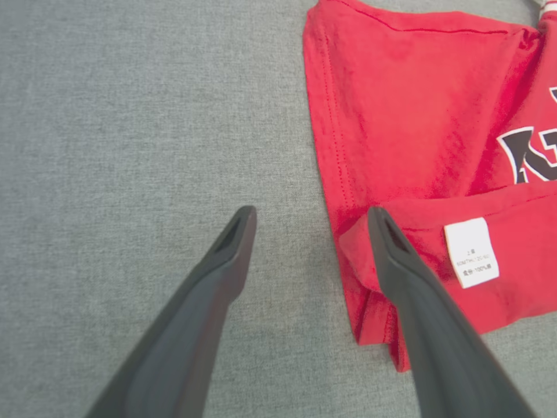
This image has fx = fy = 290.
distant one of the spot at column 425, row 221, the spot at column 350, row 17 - The spot at column 350, row 17.
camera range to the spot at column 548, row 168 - 16.5 cm.
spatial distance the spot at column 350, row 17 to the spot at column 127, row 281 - 19.7 cm.
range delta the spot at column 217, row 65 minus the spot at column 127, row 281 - 2.4 cm.
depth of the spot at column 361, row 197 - 15.9 cm.
